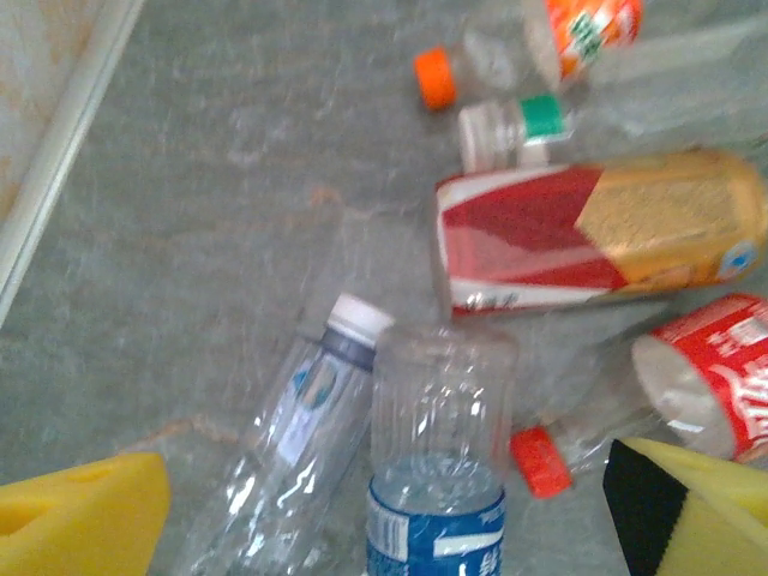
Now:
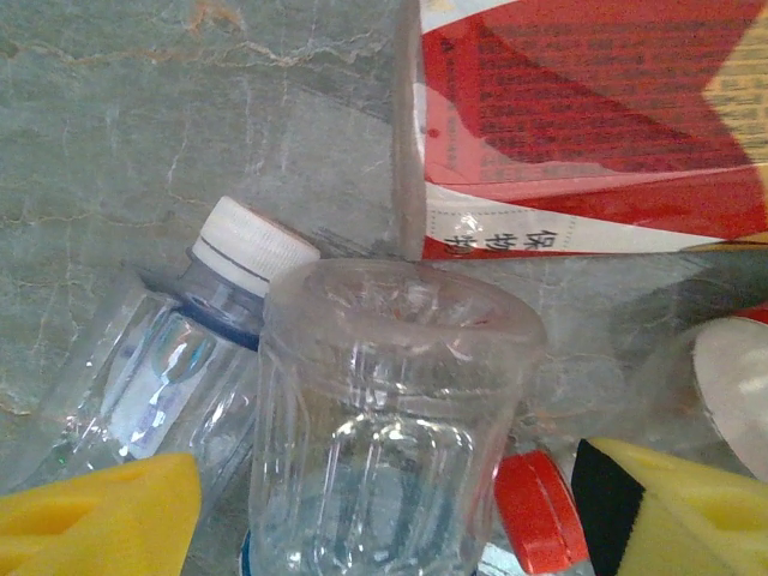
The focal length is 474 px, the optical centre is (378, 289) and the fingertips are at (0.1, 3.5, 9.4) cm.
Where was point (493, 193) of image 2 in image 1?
[482, 277]
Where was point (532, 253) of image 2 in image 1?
[508, 308]
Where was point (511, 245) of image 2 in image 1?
[496, 303]
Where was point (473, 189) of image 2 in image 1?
[472, 276]
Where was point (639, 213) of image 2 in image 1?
[557, 281]
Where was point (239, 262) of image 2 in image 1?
[354, 326]
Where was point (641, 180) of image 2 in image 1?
[554, 264]
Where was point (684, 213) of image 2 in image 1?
[581, 279]
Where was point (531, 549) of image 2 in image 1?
[534, 480]
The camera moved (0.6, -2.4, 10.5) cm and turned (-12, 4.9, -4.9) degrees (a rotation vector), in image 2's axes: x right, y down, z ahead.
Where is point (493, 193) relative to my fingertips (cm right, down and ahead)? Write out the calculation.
Same point in image 1: (482, 277)
Lens distortion: small
With the camera's turn undone = (482, 277) rotated by (12, -4.9, 4.9) degrees = (447, 184)
Parallax in x = 447 − 493 = -46 px
Pixels from centre = 447 − 378 = 69 px
Depth = (focal length × move right − pixels from centre × move ahead) ÷ parallax = (474 × 0.6 − 69 × 10.5) ÷ (-46) = (284.4 − 724.5) ÷ (-46) = -440.1 ÷ (-46) = 9.6 cm
Right of the camera = (x − centre x) × depth ÷ focal length = (493 − 378) × 9.6 ÷ 474 = 2.3 cm
Down from the camera = (y − centre y) × depth ÷ focal length = (193 − 289) × 9.6 ÷ 474 = -1.9 cm
Offset = (right, down, depth) − fingertips = (2.3, -1.9, 9.6) − (0.1, 3.5, 9.4) = (2.2, -5.4, 0.2) cm
Between the fingers? no
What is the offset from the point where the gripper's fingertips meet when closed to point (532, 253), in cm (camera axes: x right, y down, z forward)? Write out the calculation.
Same point in image 1: (508, 308)
Lens distortion: small
With the camera's turn undone = (508, 308) rotated by (12, -4.9, 4.9) degrees = (469, 218)
Parallax in x = 469 − 532 = -63 px
Pixels from centre = 469 − 378 = 91 px
Depth = (focal length × move right − pixels from centre × move ahead) ÷ parallax = (474 × 0.6 − 91 × 10.5) ÷ (-63) = (284.4 − 955.5) ÷ (-63) = -671.1 ÷ (-63) = 10.7 cm
Right of the camera = (x − centre x) × depth ÷ focal length = (532 − 378) × 10.7 ÷ 474 = 3.5 cm
Down from the camera = (y − centre y) × depth ÷ focal length = (253 − 289) × 10.7 ÷ 474 = -0.8 cm
Offset = (right, down, depth) − fingertips = (3.5, -0.8, 10.7) − (0.1, 3.5, 9.4) = (3.4, -4.3, 1.3) cm
Between the fingers? no
